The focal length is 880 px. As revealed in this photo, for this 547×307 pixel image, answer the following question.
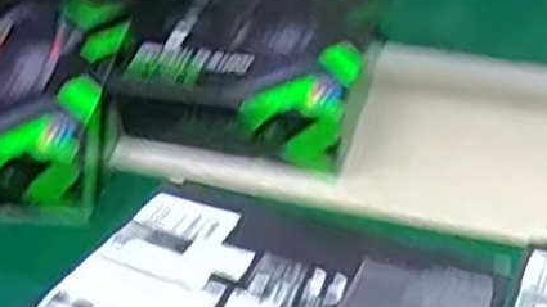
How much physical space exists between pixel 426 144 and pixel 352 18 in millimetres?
106

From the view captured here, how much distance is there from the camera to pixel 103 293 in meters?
0.329

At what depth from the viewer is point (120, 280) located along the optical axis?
1.106 feet

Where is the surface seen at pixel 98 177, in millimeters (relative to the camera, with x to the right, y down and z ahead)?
(-114, 16, 577)

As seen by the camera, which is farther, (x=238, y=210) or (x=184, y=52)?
(x=184, y=52)

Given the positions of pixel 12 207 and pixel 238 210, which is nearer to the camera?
pixel 238 210

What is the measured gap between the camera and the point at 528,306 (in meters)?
0.334

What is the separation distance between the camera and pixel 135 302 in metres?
0.328

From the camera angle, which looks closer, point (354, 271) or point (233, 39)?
point (354, 271)

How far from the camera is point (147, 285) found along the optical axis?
0.337 metres

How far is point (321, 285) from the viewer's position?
1.129ft

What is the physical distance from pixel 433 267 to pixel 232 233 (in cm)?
8.4

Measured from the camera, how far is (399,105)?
2.061ft

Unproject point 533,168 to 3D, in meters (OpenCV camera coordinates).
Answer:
(0.169, 0.010, 0.577)

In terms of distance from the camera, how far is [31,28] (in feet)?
2.061

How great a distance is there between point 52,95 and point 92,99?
3.2cm

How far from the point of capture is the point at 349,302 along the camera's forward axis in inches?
13.19

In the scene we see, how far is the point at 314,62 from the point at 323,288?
266 millimetres

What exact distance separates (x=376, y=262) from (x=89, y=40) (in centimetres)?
33.2

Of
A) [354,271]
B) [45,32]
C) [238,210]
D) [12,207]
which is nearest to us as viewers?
[354,271]

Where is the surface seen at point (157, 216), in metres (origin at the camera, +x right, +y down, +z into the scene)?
(-0.049, 0.027, 0.375)

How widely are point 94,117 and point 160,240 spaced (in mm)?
209

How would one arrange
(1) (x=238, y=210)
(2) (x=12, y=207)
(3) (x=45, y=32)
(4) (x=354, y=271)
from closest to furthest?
(4) (x=354, y=271) → (1) (x=238, y=210) → (2) (x=12, y=207) → (3) (x=45, y=32)
